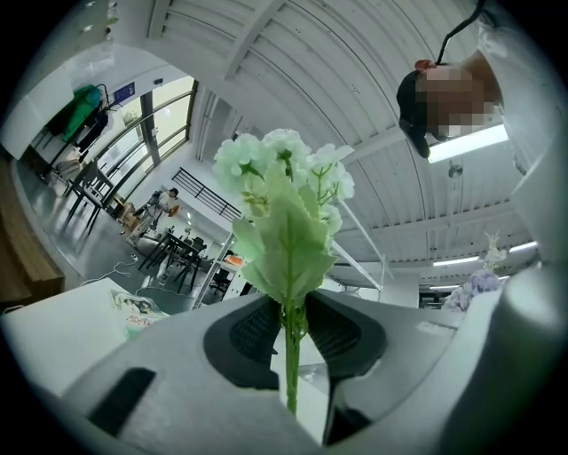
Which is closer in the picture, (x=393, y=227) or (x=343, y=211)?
(x=343, y=211)

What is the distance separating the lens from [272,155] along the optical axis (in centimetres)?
9.5

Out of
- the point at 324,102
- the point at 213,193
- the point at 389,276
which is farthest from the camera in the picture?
the point at 213,193

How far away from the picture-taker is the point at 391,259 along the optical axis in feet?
12.155

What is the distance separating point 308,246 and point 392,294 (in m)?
5.958

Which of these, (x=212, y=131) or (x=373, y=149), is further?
(x=212, y=131)

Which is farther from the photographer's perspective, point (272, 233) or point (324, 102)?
point (324, 102)

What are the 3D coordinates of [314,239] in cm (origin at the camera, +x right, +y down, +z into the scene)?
(1.7, 1.0, 8.6)

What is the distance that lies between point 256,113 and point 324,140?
1.047 meters

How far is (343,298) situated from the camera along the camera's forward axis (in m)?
0.081

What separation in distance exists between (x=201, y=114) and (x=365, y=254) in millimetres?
6431

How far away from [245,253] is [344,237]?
6.043 ft

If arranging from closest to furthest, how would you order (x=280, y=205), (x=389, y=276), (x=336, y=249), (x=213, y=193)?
(x=280, y=205), (x=336, y=249), (x=389, y=276), (x=213, y=193)

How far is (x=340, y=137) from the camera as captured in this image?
1582mm

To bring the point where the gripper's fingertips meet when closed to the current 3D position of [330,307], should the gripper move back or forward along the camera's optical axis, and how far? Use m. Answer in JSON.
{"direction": "back", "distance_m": 0.037}

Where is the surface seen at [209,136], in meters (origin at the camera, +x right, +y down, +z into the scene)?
(-3.340, -3.733, 4.591)

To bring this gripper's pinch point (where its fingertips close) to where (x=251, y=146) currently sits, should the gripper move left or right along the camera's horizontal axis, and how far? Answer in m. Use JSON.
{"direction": "left", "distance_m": 0.037}

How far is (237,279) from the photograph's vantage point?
48.9 cm

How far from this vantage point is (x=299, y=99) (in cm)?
134.1

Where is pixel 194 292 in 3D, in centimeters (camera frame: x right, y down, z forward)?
(-161.3, 117.9, 190.4)

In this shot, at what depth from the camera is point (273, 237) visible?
0.280 feet

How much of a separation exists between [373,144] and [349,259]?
140.6cm

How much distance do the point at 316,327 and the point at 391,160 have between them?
226.5cm

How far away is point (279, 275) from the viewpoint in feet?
0.285

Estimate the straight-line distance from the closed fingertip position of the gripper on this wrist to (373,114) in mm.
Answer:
1983

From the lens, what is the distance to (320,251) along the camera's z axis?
8.8 centimetres

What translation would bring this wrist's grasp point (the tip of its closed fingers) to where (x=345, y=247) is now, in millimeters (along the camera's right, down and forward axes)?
(882, 299, 1859)
